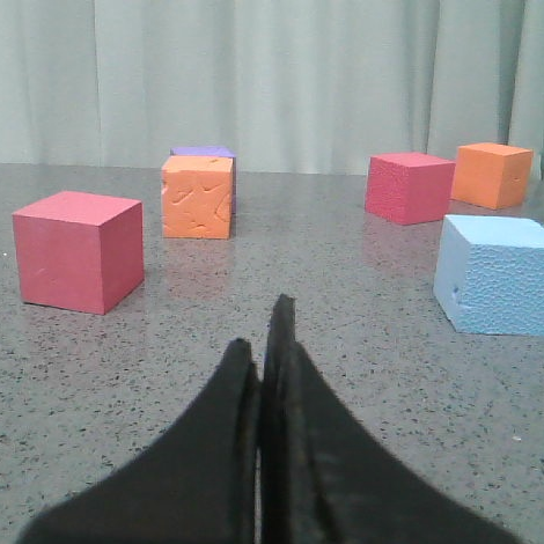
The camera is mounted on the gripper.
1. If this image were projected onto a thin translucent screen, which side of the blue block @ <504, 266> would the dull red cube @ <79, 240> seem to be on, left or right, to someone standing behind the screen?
right
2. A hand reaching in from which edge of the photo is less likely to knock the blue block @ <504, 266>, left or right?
left
